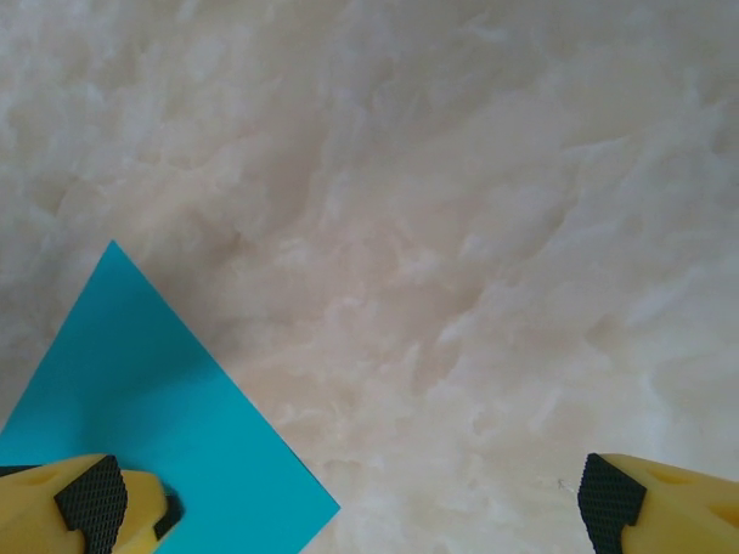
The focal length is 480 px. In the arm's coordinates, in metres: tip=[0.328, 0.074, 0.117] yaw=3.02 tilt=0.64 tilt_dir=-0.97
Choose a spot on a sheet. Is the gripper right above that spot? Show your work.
Sheet: at (144, 413)
Going straight down, the gripper lands at: (471, 388)
Error right in the picture ≈ -0.180 m
Error up in the picture ≈ -0.027 m
Picture right, in the arm's axes = (cos(yaw), sin(yaw)) = (cos(3.02), sin(3.02)) = (-0.993, 0.121)
Picture up, in the arm's axes = (-sin(yaw), cos(yaw)) = (-0.121, -0.993)
Move = error right × picture right + error up × picture up = -0.180 × (-0.993, 0.121) + (-0.027) × (-0.121, -0.993) = (0.182, 0.005) m
New position = tip + move = (0.328, 0.074) + (0.182, 0.005) = (0.510, 0.079) m
Distance to move = √(0.182² + 0.005²) = 0.182 m
Lined up (within 0.02 m)? 0.182 ≥ 0.02, so no
